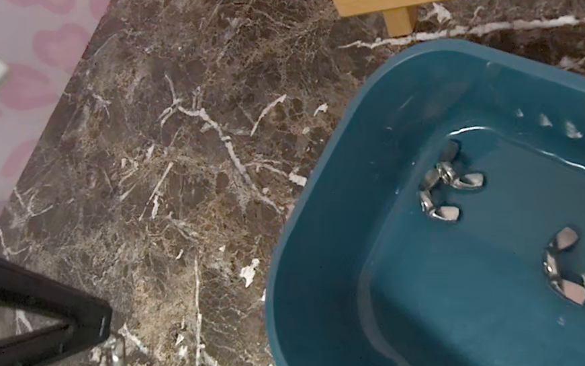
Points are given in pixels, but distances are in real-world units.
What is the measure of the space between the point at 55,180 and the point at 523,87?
53.0 cm

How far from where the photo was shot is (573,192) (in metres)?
0.197

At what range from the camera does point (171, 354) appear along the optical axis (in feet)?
1.231

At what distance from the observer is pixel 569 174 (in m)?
0.200

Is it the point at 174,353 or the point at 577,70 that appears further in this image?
the point at 174,353

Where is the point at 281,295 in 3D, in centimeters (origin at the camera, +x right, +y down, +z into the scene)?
(-0.2, 5.1, 23.3)

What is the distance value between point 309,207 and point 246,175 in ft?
0.483

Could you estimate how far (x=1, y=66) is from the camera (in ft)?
0.663

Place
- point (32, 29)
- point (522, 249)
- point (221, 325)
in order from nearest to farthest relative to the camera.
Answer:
point (522, 249)
point (221, 325)
point (32, 29)

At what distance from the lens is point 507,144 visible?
0.228 meters

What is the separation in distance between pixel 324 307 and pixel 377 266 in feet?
0.128

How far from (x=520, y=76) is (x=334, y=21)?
8.16 inches

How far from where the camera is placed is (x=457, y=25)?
273 mm

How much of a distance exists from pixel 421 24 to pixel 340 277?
166 mm

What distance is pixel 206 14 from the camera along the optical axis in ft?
1.578

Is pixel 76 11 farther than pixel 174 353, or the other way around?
pixel 76 11

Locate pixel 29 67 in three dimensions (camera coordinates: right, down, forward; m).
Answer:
(-0.305, -0.135, 0.664)

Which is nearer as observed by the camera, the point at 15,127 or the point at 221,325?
the point at 221,325

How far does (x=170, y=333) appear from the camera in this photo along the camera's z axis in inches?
15.04

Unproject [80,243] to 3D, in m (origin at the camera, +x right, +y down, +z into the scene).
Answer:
(-0.189, 0.052, 0.508)

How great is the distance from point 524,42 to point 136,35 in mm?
449

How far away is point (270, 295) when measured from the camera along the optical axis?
0.231 m

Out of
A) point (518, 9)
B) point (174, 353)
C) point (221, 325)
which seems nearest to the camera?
point (518, 9)
